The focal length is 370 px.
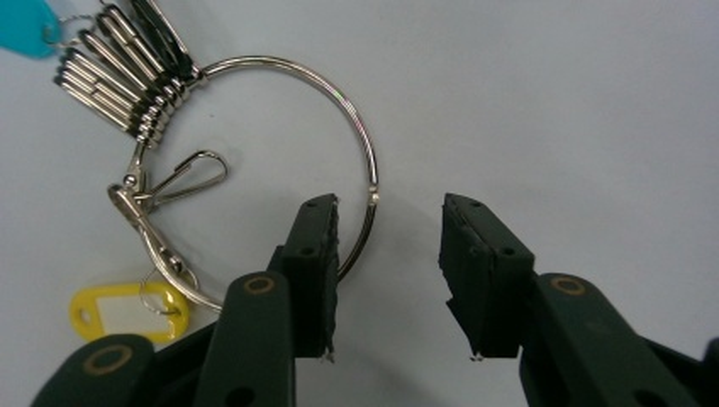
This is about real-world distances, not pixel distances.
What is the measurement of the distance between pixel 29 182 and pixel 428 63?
0.500ft

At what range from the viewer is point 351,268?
0.438 ft

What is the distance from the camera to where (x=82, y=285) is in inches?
5.38

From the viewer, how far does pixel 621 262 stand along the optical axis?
0.13m

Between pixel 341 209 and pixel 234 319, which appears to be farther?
pixel 341 209

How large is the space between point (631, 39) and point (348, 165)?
10.7 cm

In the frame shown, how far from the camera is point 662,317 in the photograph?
0.13m

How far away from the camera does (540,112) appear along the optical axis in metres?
0.13

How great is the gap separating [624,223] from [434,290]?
7.1cm

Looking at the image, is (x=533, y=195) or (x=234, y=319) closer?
(x=234, y=319)

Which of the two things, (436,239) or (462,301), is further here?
(436,239)

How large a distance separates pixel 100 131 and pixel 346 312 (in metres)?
0.11

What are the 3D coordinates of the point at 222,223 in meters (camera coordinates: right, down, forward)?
(-0.050, 0.007, 0.134)

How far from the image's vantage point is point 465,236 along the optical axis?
8.3 centimetres

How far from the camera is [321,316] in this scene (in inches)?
2.91

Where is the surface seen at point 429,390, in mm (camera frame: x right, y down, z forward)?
(26, 69, 135)

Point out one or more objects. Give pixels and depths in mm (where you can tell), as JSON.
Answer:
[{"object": "yellow tag", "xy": [119, 309], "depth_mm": 131}, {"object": "large metal key ring", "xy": [351, 111]}, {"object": "blue tag", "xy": [21, 29], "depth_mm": 127}]

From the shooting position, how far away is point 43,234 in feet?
0.45
